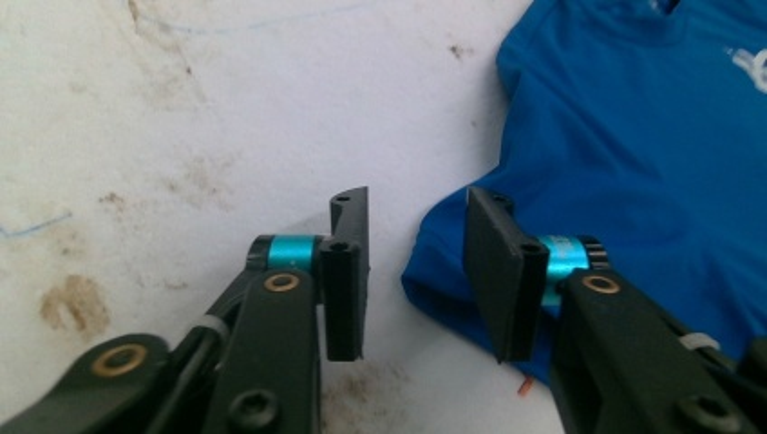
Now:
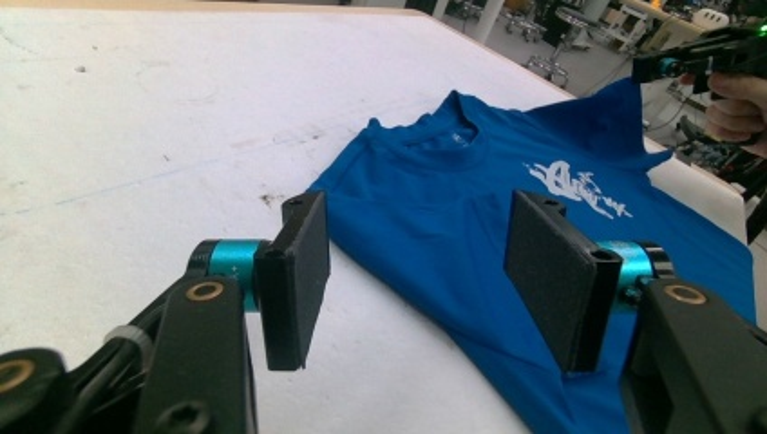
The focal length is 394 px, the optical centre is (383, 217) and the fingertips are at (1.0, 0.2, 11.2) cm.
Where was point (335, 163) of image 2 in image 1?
[526, 16]
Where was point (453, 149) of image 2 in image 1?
[650, 17]
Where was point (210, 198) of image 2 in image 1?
[400, 41]
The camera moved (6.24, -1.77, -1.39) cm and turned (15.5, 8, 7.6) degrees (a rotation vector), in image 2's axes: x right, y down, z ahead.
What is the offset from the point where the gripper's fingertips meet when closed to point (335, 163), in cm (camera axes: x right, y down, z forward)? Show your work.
Match in image 1: (526, 16)
Lens distortion: small
With the camera's turn undone = (526, 16) rotated by (-15.5, -8, -7.6) degrees = (439, 130)
Disparity in x = 439 - 335 = 104 px
Pixels from centre = 439 - 383 = 56 px
Depth = (focal length * move right - pixels from centre * move ahead) / disparity = (394 * 6.24 - 56 * (-1.39)) / 104 = (2458.56 - (-77.84)) / 104 = 2536.4 / 104 = 24.4 cm
Right of the camera = (x - centre x) * depth / focal length = (335 - 383) * 24.4 / 394 = -3.0 cm
Down from the camera = (y - centre y) * depth / focal length = (163 - 217) * 24.4 / 394 = -3.3 cm
Offset = (right, down, depth) - fingertips = (-3.0, -3.3, 24.4) - (1.0, 0.2, 11.2) = (-4.0, -3.5, 13.2) cm
Would the fingertips close on that exact spot? no
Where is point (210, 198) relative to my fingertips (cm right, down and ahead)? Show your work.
Match in image 1: (400, 41)
Lens distortion: small
With the camera's turn undone = (400, 41) rotated by (-15.5, -8, -7.6) degrees = (330, 160)
Disparity in x = 330 - 210 = 120 px
Pixels from centre = 330 - 383 = -53 px
Depth = (focal length * move right - pixels from centre * move ahead) / disparity = (394 * 6.24 - (-53) * (-1.39)) / 120 = (2458.56 - 73.67) / 120 = 2384.89 / 120 = 19.9 cm
Right of the camera = (x - centre x) * depth / focal length = (210 - 383) * 19.9 / 394 = -8.7 cm
Down from the camera = (y - centre y) * depth / focal length = (198 - 217) * 19.9 / 394 = -1.0 cm
Offset = (right, down, depth) - fingertips = (-8.7, -1.0, 19.9) - (1.0, 0.2, 11.2) = (-9.7, -1.2, 8.7) cm
Would the fingertips close on that exact spot? no
